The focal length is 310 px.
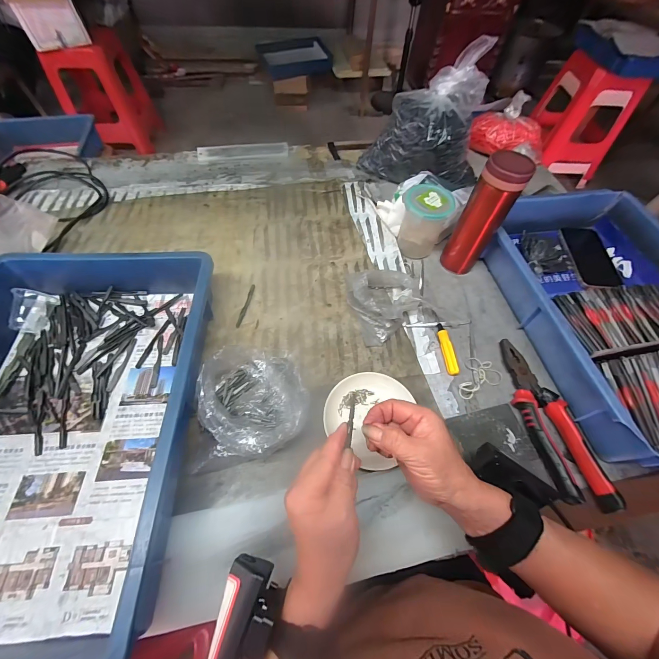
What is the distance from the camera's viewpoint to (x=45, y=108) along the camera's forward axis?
1672mm

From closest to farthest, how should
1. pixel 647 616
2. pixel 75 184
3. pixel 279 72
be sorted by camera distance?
pixel 647 616, pixel 75 184, pixel 279 72

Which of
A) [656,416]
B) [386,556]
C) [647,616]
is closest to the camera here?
[647,616]

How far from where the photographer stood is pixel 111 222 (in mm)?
570

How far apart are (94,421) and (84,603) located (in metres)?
0.179

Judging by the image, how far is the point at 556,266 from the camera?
543 mm

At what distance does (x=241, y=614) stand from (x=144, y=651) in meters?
0.382

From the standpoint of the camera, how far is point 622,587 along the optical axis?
238 millimetres

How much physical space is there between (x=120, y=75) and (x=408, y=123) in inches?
71.79

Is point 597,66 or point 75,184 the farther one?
point 597,66

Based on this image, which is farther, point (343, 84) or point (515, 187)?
point (343, 84)

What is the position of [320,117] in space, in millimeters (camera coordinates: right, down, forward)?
(-63, -1530, 2229)

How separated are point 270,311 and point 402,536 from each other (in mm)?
342

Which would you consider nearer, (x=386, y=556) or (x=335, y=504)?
(x=335, y=504)

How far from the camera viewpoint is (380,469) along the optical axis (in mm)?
359

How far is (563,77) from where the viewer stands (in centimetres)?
163.6

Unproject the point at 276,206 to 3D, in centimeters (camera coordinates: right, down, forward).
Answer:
(-10.4, -24.4, 61.2)

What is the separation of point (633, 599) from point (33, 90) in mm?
2652

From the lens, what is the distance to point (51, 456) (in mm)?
356

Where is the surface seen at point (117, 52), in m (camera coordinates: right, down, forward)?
(-1.067, -1.396, 1.558)

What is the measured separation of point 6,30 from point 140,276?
6.476 feet

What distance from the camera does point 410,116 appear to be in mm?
572

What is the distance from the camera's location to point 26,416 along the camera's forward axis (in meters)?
0.378
